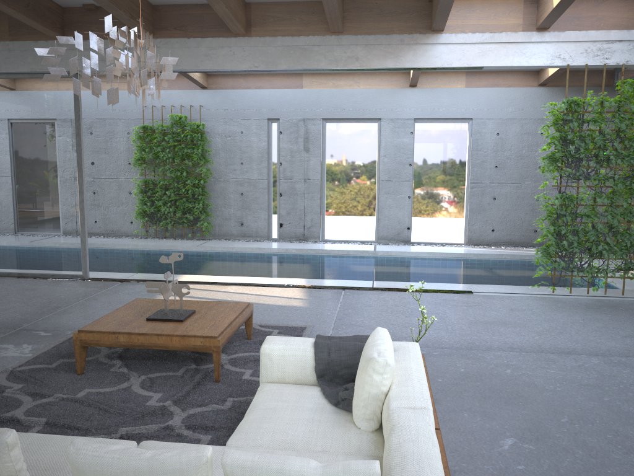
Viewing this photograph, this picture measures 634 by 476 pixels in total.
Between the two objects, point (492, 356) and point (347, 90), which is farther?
point (347, 90)

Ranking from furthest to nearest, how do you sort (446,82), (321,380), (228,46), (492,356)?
(446,82)
(228,46)
(492,356)
(321,380)

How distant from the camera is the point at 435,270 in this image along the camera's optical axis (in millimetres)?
8691

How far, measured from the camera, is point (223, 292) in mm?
6814

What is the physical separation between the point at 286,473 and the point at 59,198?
6770 mm

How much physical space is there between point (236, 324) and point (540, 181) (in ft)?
26.8

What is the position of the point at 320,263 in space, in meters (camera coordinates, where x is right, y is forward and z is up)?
(0.06, 9.26, -0.42)

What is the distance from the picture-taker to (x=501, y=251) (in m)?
10.2

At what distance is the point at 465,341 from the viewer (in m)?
4.99

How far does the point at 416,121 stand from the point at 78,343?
8.27 m

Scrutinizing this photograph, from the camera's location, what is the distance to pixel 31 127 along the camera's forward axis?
7331 millimetres

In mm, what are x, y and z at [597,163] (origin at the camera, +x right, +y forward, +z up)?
(3252, 6373, 866)

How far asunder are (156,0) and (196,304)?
398 cm

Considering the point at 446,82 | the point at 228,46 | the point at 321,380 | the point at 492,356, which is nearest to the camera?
the point at 321,380

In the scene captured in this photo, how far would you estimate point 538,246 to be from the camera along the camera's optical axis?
10766mm

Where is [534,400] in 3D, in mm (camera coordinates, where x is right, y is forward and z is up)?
(1481, 3737, -1102)

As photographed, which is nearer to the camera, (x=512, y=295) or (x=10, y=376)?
(x=10, y=376)

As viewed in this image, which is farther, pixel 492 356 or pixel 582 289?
pixel 582 289

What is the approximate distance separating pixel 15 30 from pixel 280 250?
545cm

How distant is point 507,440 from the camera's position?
3.18 m

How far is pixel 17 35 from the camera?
23.0 ft

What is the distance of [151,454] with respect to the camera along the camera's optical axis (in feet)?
5.82

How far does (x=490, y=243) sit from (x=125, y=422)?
8.88 meters
